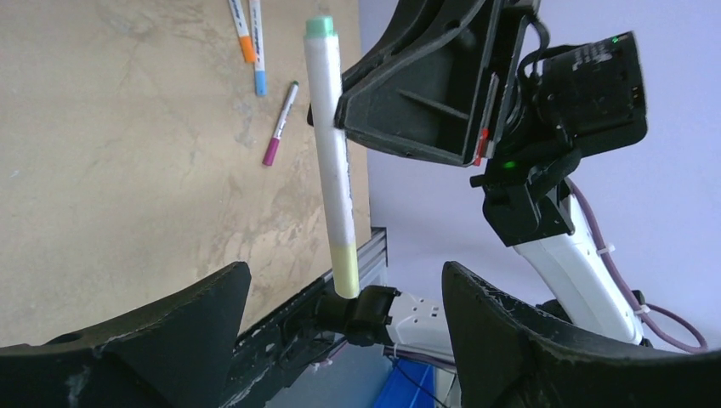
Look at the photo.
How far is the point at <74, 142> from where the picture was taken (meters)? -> The point at <74, 142> sits about 0.294 meters away.
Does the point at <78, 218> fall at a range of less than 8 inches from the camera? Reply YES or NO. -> NO
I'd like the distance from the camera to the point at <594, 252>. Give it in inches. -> About 13.3 inches.
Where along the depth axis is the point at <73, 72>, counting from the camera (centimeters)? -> Roughly 29.1 centimeters.
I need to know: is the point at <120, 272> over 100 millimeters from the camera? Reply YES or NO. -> YES
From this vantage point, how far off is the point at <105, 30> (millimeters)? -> 310 millimeters from the camera.
